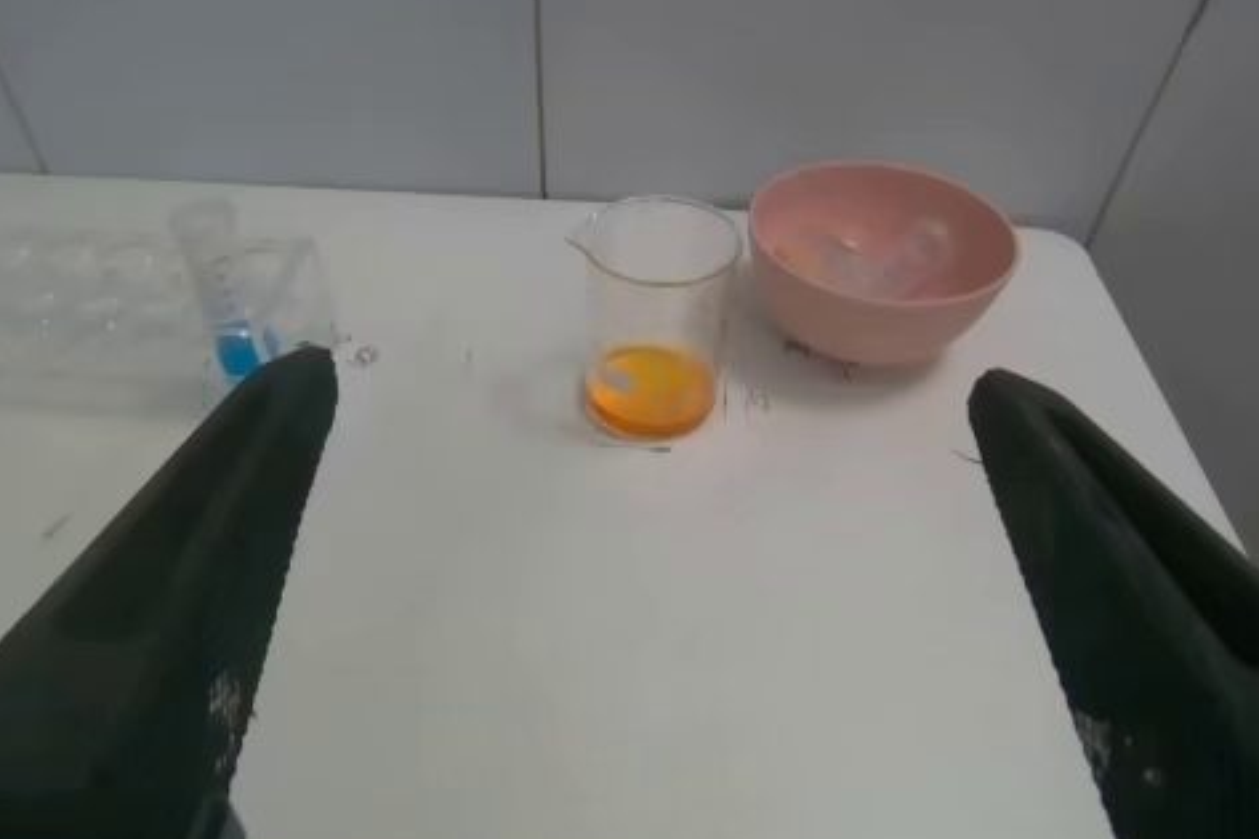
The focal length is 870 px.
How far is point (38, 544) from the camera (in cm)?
42.0
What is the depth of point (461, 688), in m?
0.367
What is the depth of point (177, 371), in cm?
49.8
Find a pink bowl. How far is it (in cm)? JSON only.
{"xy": [855, 201], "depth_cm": 54.8}
